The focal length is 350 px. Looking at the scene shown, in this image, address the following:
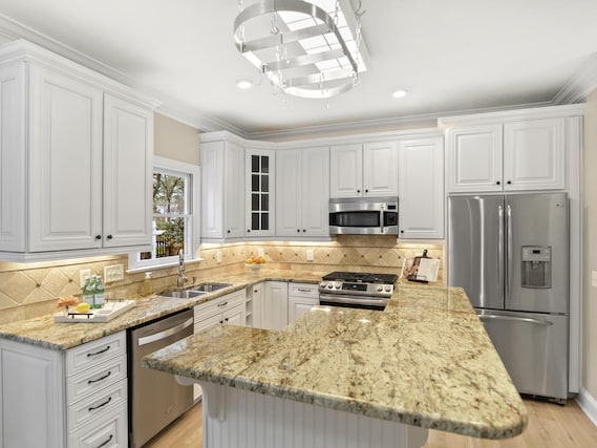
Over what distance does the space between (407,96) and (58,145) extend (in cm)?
281

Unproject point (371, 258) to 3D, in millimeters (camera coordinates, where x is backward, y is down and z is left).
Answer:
(-4076, 404, -856)

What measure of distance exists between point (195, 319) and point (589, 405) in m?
3.19

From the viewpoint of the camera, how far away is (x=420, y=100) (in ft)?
11.0

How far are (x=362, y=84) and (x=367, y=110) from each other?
73 cm

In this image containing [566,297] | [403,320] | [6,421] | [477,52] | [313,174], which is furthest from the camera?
[313,174]

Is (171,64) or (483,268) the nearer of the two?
(171,64)

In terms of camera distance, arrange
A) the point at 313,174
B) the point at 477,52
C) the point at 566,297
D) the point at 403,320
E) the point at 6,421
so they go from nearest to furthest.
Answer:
the point at 403,320
the point at 6,421
the point at 477,52
the point at 566,297
the point at 313,174

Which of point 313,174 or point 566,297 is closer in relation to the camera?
point 566,297

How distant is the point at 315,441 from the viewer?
1201 millimetres

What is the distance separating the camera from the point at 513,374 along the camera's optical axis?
3.06m

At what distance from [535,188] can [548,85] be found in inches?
34.6

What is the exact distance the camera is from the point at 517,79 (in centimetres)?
288

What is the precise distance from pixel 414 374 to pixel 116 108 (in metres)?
2.47

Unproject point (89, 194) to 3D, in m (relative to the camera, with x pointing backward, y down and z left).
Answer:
(-2.24, -0.19, 1.35)

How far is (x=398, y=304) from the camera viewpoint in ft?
6.39

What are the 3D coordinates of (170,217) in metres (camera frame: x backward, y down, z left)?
(-3.44, -0.06, 1.27)

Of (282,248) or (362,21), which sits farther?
(282,248)

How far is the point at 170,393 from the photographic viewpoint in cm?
252

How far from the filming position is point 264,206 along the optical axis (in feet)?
13.8

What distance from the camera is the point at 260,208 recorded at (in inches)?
164

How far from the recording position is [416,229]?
12.0 ft

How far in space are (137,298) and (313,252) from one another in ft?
6.99
